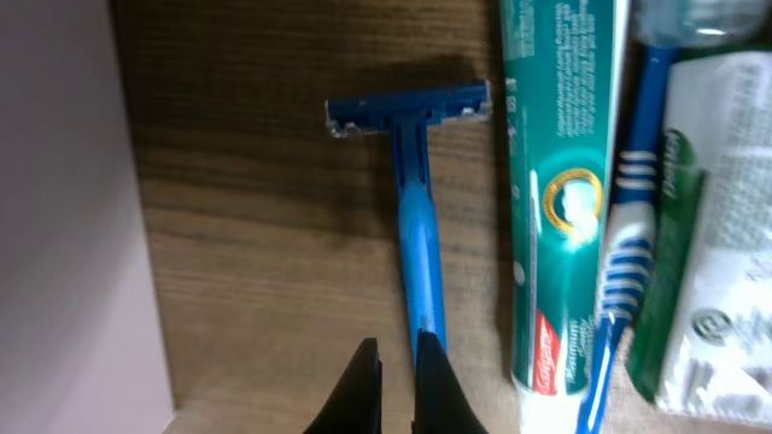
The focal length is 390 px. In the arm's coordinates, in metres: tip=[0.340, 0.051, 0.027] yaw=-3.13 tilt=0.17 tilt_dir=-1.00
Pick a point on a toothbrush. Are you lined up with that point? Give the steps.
Toothbrush: at (625, 264)
Where the gripper would land: (392, 292)
Gap right in the image ≈ 0.062 m
Gap up in the image ≈ 0.019 m
Image right, in the arm's axes = (cos(yaw), sin(yaw)) = (cos(-3.13), sin(-3.13)) = (-1.000, -0.012)
Image up, in the arm's axes = (-sin(yaw), cos(yaw)) = (0.012, -1.000)
Move = gap right × image right + gap up × image up = 0.062 × (-1.000, -0.012) + 0.019 × (0.012, -1.000) = (-0.062, -0.020) m
New position = tip + move = (0.340, 0.051) + (-0.062, -0.020) = (0.278, 0.031) m
Distance to move = √((-0.062)² + (-0.020)²) = 0.065 m
Lined up (within 0.02 m)? 0.065 ≥ 0.02, so no
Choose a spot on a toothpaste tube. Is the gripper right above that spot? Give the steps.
Toothpaste tube: at (563, 35)
Where the gripper would land: (392, 292)
Gap right in the image ≈ 0.039 m
Gap up in the image ≈ 0.075 m
Image right, in the arm's axes = (cos(yaw), sin(yaw)) = (cos(-3.13), sin(-3.13)) = (-1.000, -0.012)
Image up, in the arm's axes = (-sin(yaw), cos(yaw)) = (0.012, -1.000)
Move = gap right × image right + gap up × image up = 0.039 × (-1.000, -0.012) + 0.075 × (0.012, -1.000) = (-0.038, -0.075) m
New position = tip + move = (0.340, 0.051) + (-0.038, -0.075) = (0.302, -0.024) m
Distance to move = √((-0.038)² + (-0.075)²) = 0.084 m
Lined up (within 0.02 m)? 0.084 ≥ 0.02, so no
